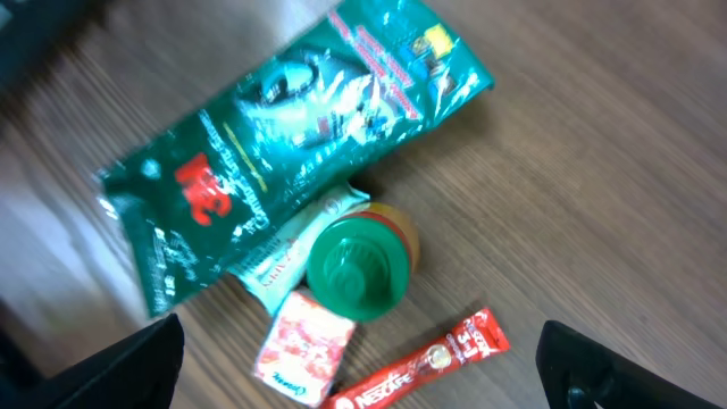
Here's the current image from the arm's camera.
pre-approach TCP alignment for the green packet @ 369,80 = right by 1 cm and up by 4 cm
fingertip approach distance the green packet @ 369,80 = 20 cm
